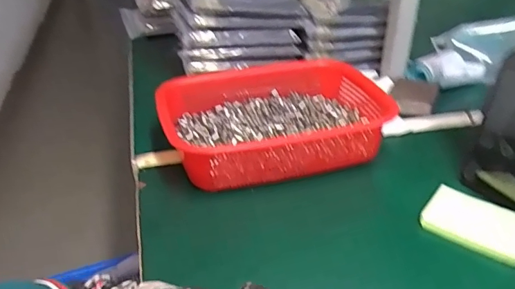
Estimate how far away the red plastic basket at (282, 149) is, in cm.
60.7
